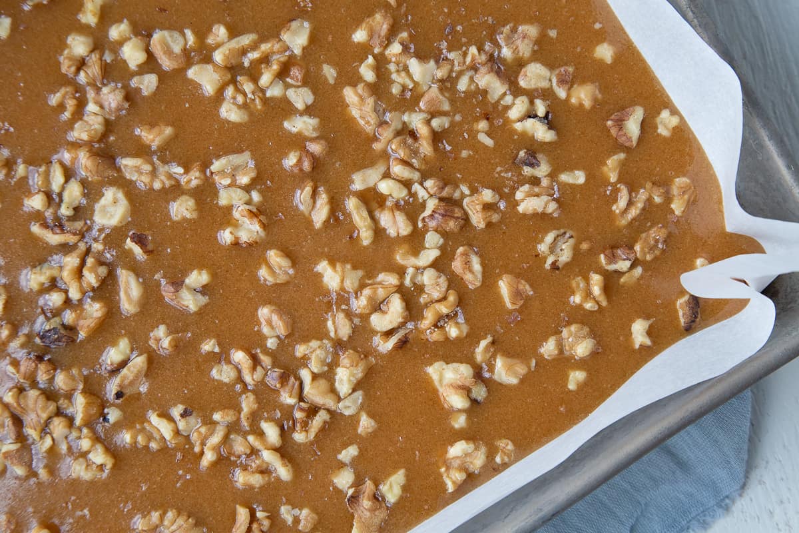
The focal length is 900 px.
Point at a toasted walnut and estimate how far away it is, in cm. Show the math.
Position in the image: (456, 385)
Endpoints: (429, 366), (482, 401)
Span in pixels = sqrt((482 - 429)**2 + (401 - 366)**2) = 64 px
Actual span ~ 1.9 cm
Depth = focal length * actual span / span in pixels = 900 * 1.9 / 64 = 26.7 cm
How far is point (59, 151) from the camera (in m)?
0.265
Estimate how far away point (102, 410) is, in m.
0.268
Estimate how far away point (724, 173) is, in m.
0.275
